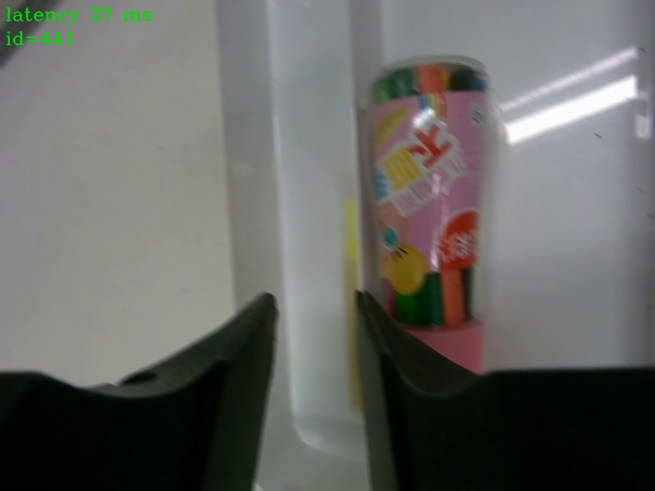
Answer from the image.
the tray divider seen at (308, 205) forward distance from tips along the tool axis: 7 cm
